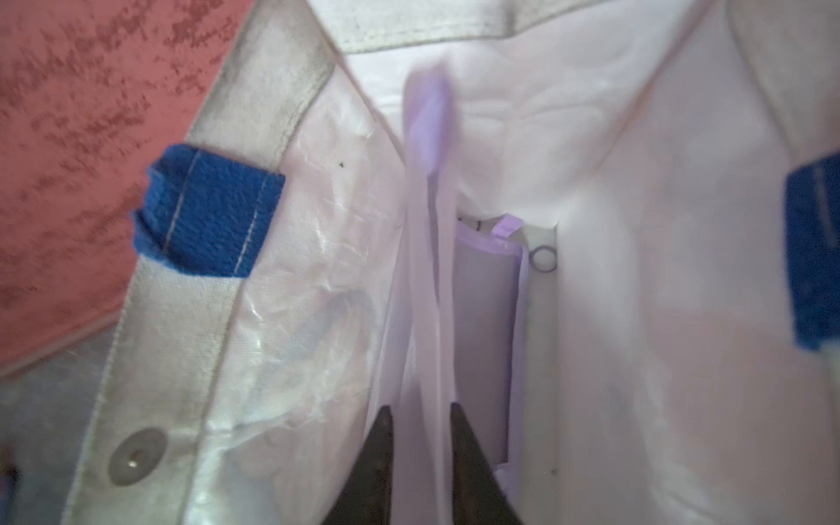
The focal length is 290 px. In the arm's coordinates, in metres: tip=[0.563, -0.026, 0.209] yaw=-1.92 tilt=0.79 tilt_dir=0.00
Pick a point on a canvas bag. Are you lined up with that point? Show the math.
Canvas bag: pixel (282, 91)
Where the gripper would land if lowered straight down: (481, 374)
Gap right in the image: about -0.039 m
Gap up in the image: about 0.104 m
Image right, in the arm's axes = (cos(yaw), sin(yaw)) = (cos(-1.92), sin(-1.92)) = (-0.342, -0.940)
Image up, in the arm's axes = (-sin(yaw), cos(yaw)) = (0.940, -0.342)
Move = gap right * image right + gap up * image up = -0.039 * (-0.342, -0.940) + 0.104 * (0.940, -0.342) = (0.111, 0.001) m
Goal = tip + move = (0.563, -0.026) + (0.111, 0.001) = (0.674, -0.025) m
Length of the move = sqrt(0.111^2 + 0.001^2) = 0.111 m
Lined up (within 0.02 m)? 0.111 >= 0.02, so no
